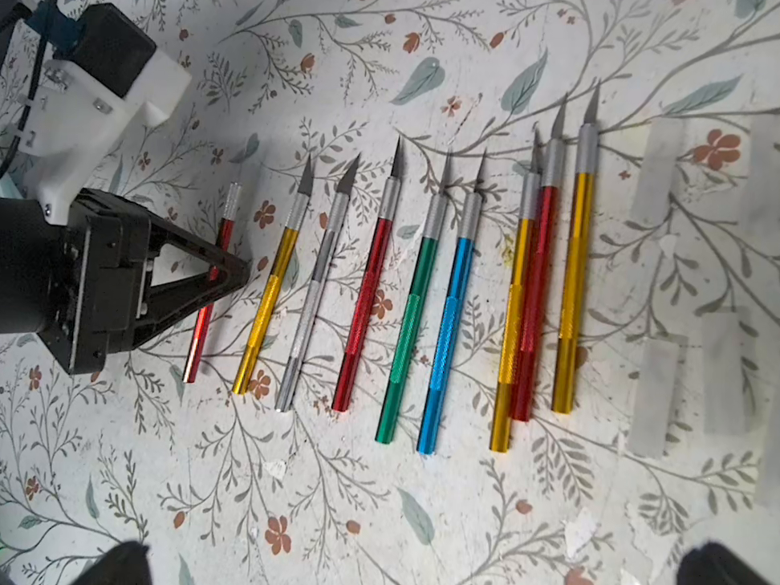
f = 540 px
Input: What's the planar correction from the current tool axis to the thin red knife @ (398, 163)?
Output: 17 mm to the left, 6 mm up
Input: how much further does the gripper need to advance to be level with the thin red knife @ (398, 163)
Output: 216 mm
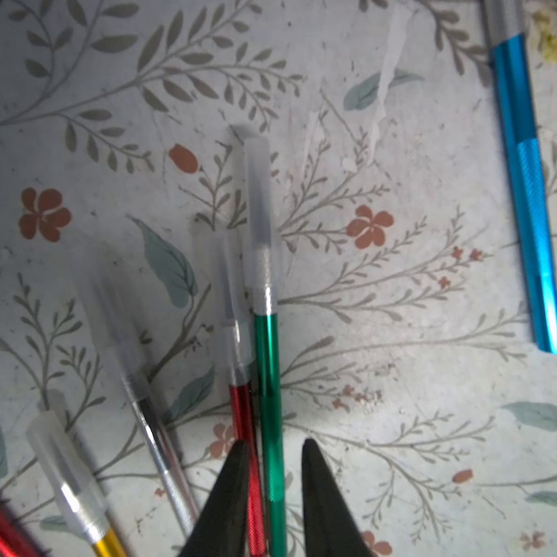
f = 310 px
Input: What's the planar correction from the current tool axis to the cap @ (81, 503)?
Output: 66 mm to the left, 27 mm down
